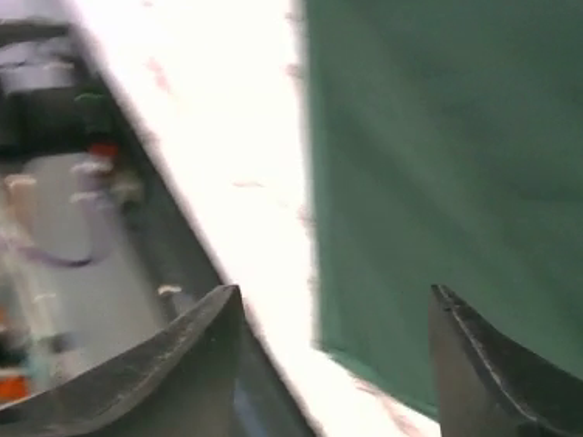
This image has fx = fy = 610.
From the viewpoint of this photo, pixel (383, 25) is 26.2cm away.
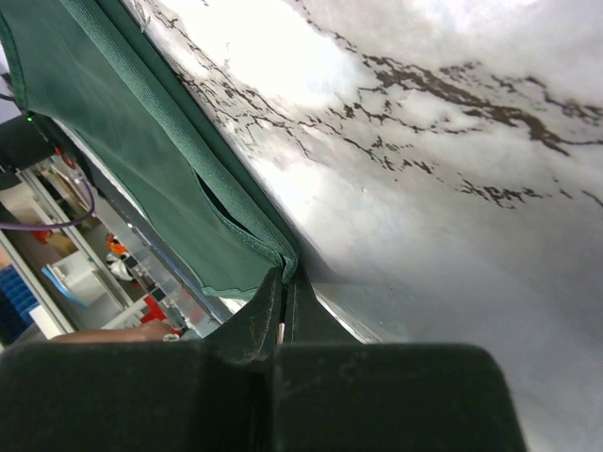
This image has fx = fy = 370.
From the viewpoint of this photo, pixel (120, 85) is 15.4cm away.
